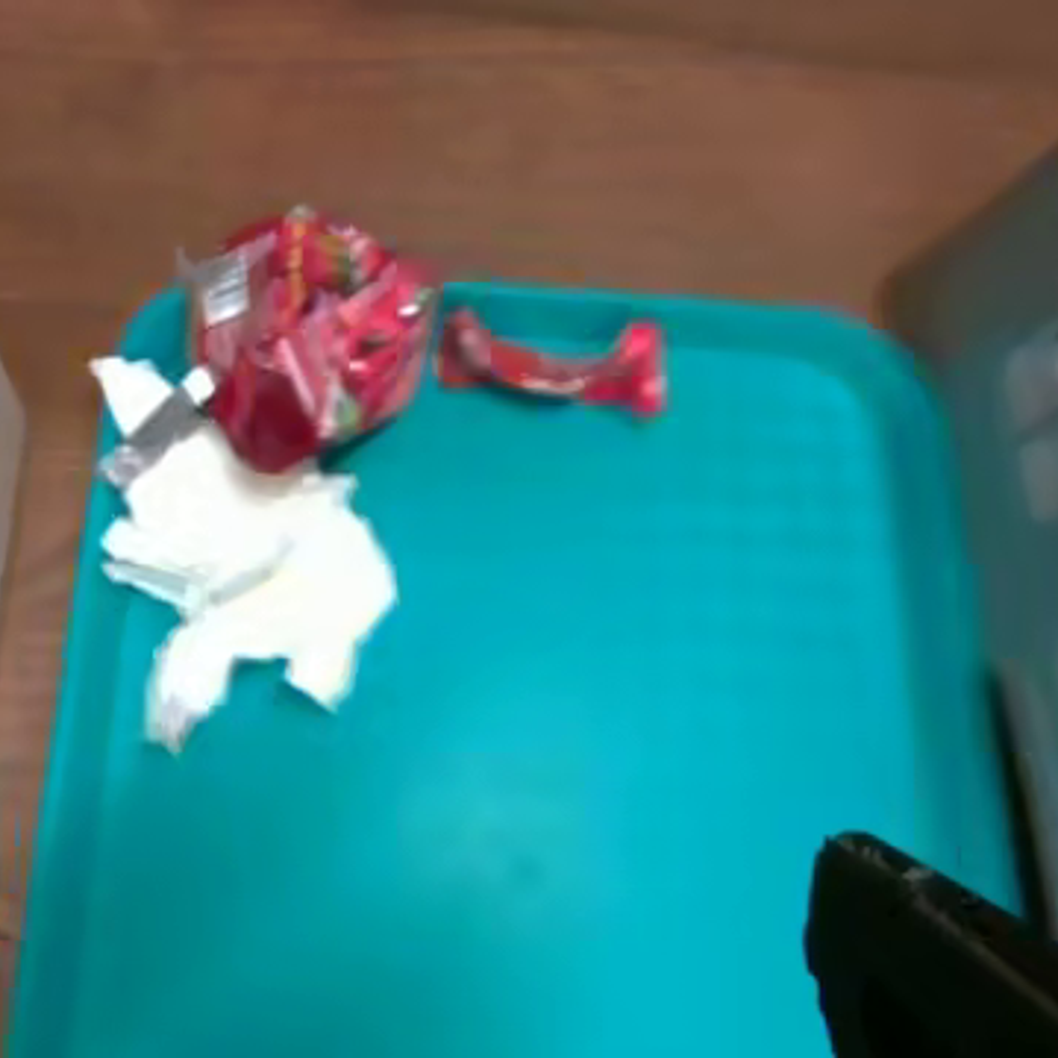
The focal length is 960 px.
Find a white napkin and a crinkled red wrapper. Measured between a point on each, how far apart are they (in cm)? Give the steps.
White napkin: at (242, 545), depth ~ 29.8 cm
Crinkled red wrapper: at (315, 304), depth ~ 30.9 cm
Difference in the image plane ~ 8.1 cm
Depth difference = 30.9 - 29.8 = 1.1 cm
Straight-line distance = sqrt(difference in the image plane**2 + depth difference**2) = sqrt(8.1**2 + 1.1**2) = 8.2 cm
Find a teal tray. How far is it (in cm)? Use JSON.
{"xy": [471, 868], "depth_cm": 30.7}
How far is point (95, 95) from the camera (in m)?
0.398
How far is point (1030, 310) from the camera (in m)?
0.317
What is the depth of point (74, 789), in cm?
30.0
